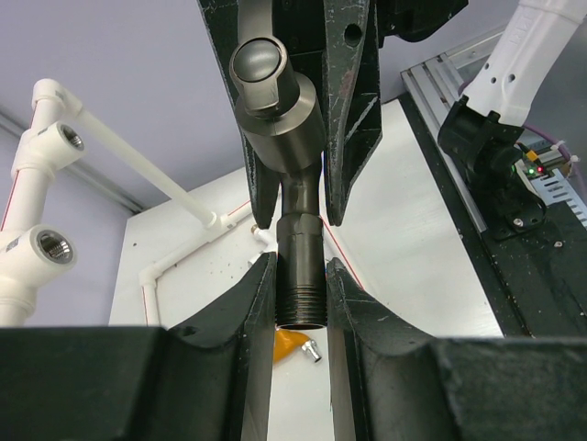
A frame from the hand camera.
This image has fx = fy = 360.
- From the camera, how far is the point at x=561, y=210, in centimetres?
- 46.9 centimetres
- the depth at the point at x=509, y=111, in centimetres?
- 40.1 centimetres
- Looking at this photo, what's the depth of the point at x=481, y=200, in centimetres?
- 51.7 centimetres
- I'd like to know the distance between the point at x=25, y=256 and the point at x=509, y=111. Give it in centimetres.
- 47.7 centimetres
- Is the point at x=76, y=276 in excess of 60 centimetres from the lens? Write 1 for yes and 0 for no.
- 1
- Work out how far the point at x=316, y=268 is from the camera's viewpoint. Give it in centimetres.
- 13.6 centimetres
